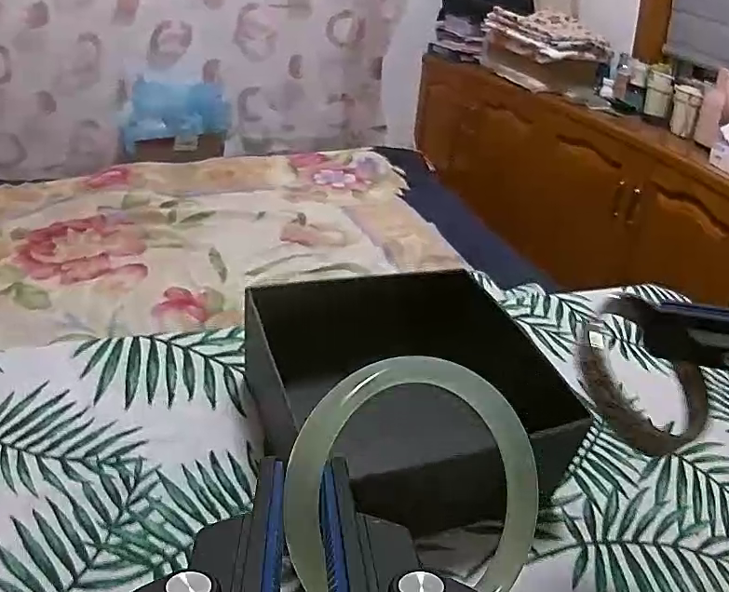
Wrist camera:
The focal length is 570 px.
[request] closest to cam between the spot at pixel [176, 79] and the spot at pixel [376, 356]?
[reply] the spot at pixel [376, 356]
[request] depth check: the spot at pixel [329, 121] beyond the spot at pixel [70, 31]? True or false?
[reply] true
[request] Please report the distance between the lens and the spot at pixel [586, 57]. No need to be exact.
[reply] 1.6 meters
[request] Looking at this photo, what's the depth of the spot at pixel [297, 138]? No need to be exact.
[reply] 2.1 meters
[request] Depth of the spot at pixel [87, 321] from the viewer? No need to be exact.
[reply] 0.8 meters
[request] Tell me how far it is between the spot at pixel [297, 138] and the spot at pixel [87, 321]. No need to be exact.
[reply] 1.5 meters
